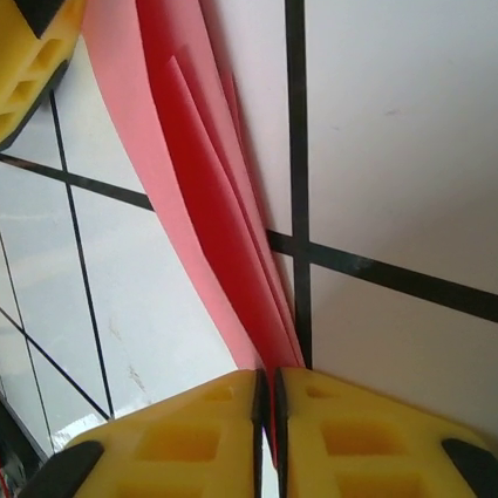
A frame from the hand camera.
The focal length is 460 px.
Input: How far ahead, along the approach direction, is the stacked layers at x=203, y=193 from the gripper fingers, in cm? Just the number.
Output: 1.6
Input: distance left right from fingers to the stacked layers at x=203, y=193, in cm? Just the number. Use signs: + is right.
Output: -1.3
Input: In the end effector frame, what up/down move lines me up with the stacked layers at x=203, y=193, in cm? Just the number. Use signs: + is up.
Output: 3.7
